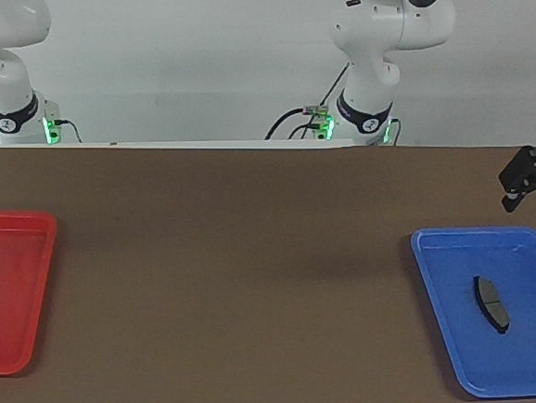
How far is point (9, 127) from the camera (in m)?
1.284
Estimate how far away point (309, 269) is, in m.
1.069
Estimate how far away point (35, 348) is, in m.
0.948
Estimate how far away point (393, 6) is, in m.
1.105
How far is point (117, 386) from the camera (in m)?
0.923
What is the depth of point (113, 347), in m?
0.965
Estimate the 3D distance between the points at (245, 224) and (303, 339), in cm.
27.0
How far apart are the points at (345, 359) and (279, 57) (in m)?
1.163
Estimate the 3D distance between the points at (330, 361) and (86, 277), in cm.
45.7
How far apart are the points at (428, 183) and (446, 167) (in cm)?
6.8
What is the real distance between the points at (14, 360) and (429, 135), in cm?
176.8
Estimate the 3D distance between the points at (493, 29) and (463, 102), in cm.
27.7
